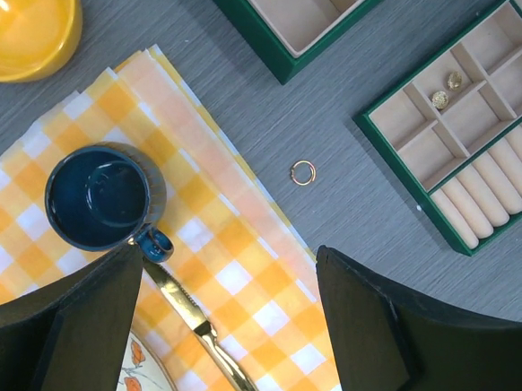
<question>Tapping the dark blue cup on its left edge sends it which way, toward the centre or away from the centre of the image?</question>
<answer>toward the centre</answer>
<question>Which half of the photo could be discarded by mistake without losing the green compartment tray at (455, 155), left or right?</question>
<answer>left</answer>
